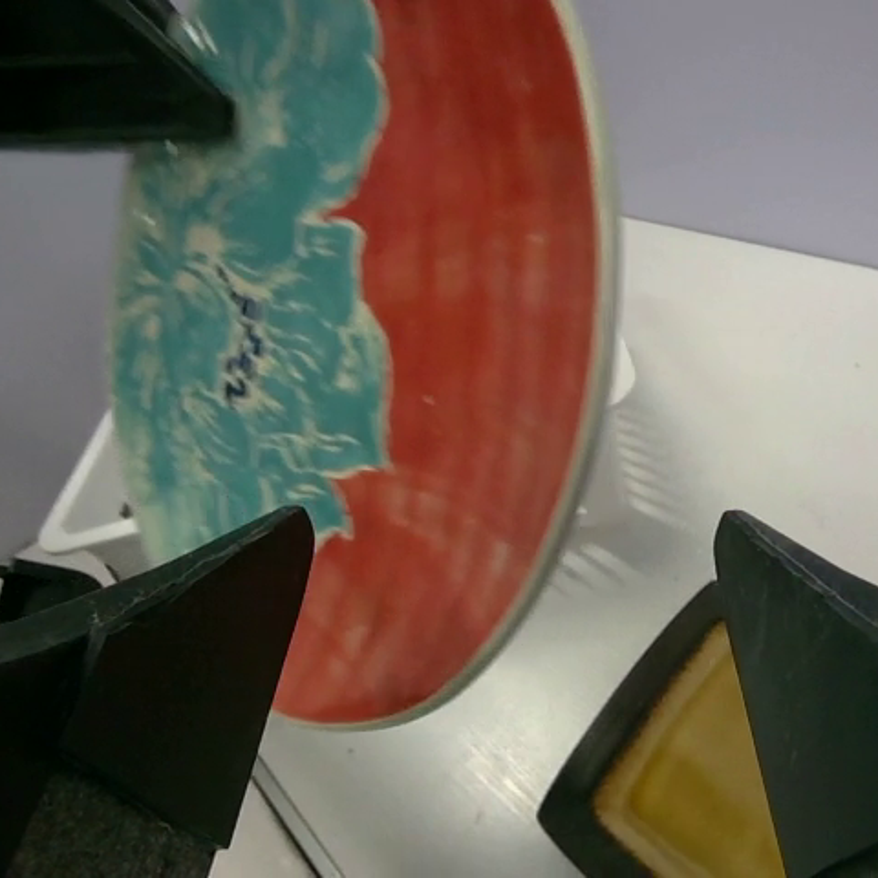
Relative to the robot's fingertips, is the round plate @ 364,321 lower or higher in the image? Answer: Higher.
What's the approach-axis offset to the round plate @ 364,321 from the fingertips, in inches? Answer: 2.5 in.
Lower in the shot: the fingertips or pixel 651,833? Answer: Pixel 651,833.
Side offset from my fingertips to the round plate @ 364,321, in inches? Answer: Left 1.6 in.
